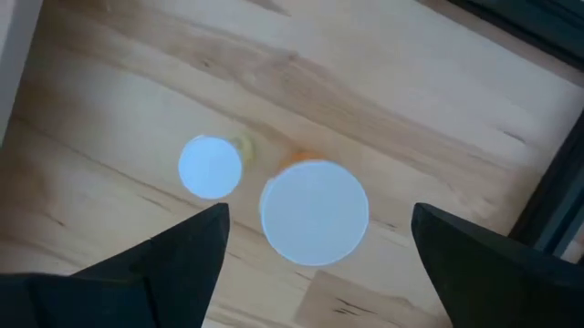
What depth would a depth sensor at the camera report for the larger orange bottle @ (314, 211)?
0.12 metres
